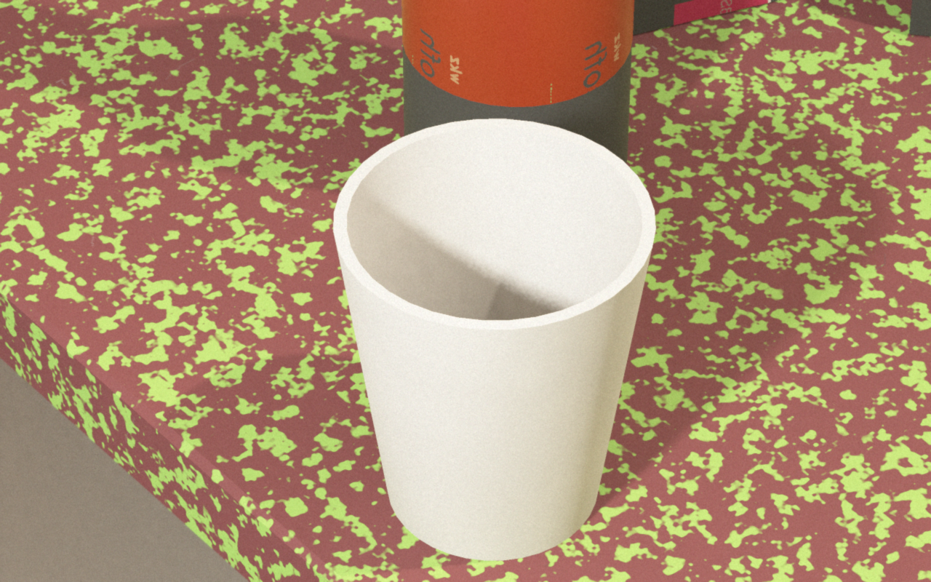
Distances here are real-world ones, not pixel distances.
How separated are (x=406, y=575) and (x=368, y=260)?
76 millimetres

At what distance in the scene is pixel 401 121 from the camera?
0.955 m

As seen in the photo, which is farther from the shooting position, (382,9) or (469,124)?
(382,9)

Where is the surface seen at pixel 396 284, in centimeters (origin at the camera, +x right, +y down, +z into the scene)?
(-1.6, -0.2, 83.1)

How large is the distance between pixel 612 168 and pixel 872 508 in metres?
0.109

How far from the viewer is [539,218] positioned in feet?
2.729

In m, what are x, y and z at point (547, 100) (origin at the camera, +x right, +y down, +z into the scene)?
(0.021, -0.048, 0.895)

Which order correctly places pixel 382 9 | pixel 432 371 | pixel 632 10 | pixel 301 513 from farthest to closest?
pixel 382 9, pixel 632 10, pixel 301 513, pixel 432 371

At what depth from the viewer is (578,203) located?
823 mm

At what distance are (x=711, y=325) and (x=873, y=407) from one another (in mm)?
49

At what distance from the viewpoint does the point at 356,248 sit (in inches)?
31.71

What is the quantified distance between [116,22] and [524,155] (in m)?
0.203

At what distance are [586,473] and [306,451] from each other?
7.6 centimetres

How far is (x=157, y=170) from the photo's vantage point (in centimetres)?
93.9

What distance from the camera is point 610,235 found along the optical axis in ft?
2.683

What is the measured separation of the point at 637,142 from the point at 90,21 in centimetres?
16.1

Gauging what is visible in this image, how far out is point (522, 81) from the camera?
890 mm

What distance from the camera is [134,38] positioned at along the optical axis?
3.221 ft

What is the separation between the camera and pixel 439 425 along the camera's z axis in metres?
0.798

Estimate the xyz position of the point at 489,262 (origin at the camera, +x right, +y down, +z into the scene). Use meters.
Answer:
(0.006, -0.007, 0.841)

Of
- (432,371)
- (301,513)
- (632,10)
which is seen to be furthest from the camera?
(632,10)

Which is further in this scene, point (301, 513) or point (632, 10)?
point (632, 10)

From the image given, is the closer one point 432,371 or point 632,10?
point 432,371
